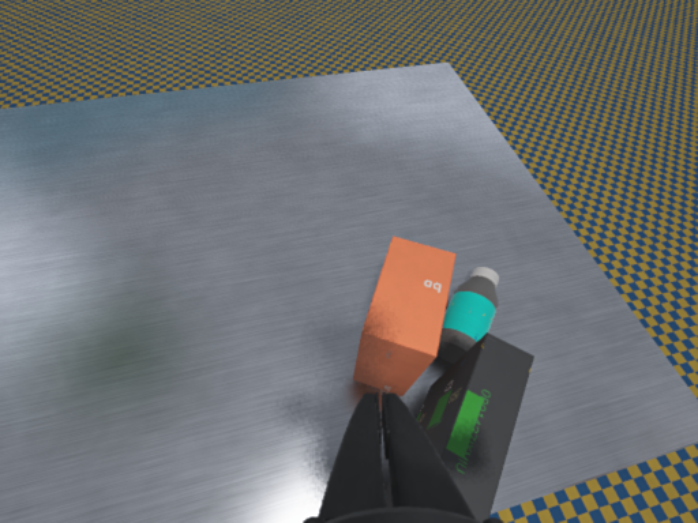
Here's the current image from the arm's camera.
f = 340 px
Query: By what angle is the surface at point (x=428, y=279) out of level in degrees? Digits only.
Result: 0
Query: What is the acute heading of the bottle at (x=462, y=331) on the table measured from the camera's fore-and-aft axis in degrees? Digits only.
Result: 27
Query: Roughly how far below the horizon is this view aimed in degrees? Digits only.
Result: 58
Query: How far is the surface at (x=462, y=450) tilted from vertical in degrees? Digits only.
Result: 90
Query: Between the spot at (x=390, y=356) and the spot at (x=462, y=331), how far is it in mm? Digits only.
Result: 111
